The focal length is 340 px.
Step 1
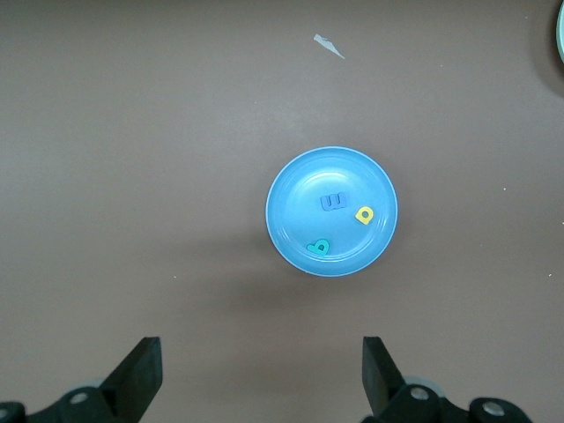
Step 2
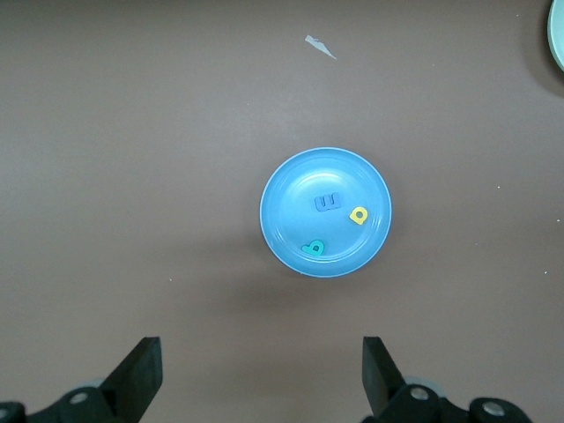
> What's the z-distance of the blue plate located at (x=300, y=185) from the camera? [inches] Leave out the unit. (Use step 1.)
20.6
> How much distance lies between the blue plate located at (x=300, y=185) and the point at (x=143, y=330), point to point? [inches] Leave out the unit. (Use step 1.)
13.8
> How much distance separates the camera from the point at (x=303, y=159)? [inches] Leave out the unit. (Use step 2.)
20.1
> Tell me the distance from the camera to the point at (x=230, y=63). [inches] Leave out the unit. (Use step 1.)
20.0
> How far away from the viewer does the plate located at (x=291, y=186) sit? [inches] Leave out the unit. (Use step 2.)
20.6
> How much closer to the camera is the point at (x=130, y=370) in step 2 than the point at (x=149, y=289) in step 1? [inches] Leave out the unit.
16.9
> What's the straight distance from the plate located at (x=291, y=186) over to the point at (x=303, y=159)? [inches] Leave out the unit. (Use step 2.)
1.7
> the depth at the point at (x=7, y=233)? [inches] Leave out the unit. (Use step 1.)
21.1
